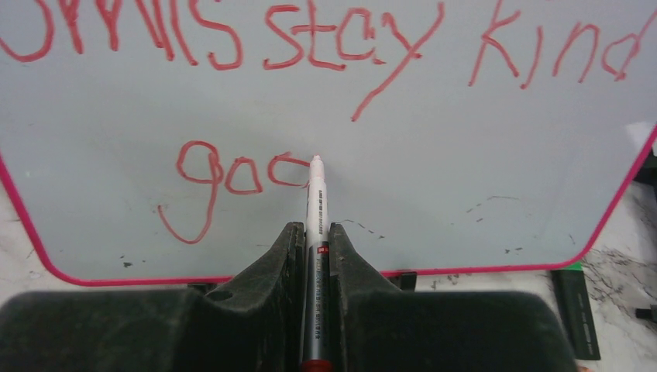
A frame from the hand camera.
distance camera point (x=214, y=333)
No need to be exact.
About 4 cm

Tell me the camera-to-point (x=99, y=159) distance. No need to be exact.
About 19 cm

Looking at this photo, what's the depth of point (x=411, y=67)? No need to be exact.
About 19 cm

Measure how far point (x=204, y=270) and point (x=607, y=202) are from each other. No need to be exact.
About 31 cm

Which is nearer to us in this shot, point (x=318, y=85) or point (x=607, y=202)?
Point (x=318, y=85)

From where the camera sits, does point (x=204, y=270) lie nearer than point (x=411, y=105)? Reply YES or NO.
NO

